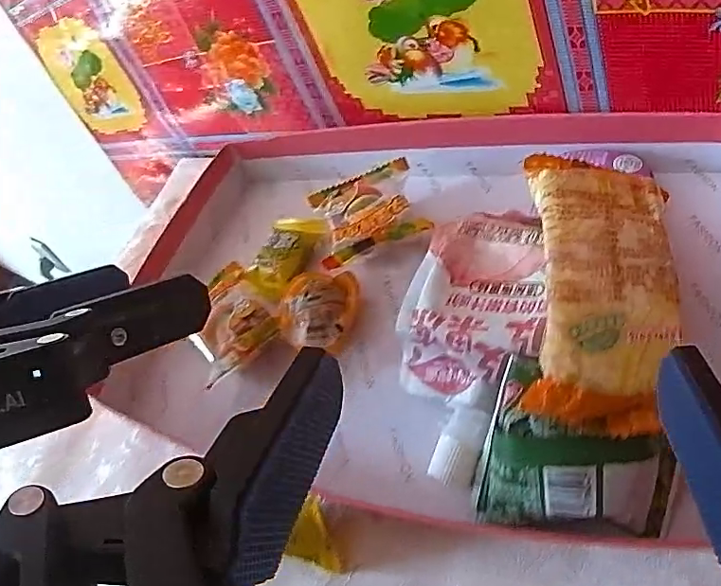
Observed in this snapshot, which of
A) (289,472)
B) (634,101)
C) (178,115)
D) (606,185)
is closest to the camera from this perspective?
(289,472)

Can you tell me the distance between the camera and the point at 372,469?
8.25 inches

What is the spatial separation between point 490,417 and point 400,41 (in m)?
0.166

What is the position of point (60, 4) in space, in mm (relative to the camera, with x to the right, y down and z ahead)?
(-225, -185, 336)

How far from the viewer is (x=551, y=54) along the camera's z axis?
0.692 ft

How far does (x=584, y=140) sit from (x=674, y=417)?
16.9 centimetres

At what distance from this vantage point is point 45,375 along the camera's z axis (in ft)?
0.382

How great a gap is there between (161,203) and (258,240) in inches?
4.64

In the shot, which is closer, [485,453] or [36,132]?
[485,453]

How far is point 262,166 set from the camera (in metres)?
0.333

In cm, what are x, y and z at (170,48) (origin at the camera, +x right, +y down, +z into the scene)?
(-12.4, -14.2, 32.3)

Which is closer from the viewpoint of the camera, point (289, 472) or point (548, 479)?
point (289, 472)

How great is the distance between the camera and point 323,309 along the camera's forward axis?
24.1cm

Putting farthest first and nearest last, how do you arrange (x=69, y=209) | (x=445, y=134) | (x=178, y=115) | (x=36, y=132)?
(x=69, y=209) → (x=36, y=132) → (x=178, y=115) → (x=445, y=134)

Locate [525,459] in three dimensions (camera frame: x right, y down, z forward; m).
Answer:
(0.043, 0.047, 0.153)

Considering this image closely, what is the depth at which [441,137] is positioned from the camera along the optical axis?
0.268m

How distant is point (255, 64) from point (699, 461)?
28.9cm

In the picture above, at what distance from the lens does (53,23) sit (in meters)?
0.359

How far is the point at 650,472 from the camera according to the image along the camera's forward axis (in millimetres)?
144

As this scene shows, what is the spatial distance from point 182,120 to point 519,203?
248mm

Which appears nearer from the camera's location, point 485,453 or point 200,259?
point 485,453

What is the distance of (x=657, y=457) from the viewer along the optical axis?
145mm

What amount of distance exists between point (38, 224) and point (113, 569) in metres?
0.957
